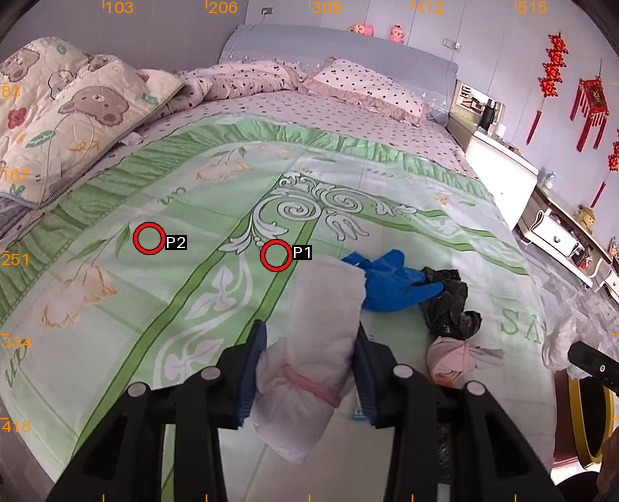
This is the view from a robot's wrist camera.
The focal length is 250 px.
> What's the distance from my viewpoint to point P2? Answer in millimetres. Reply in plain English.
About 286 millimetres.
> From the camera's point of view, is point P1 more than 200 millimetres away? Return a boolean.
True
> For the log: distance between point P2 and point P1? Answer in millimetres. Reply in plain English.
About 174 millimetres apart.
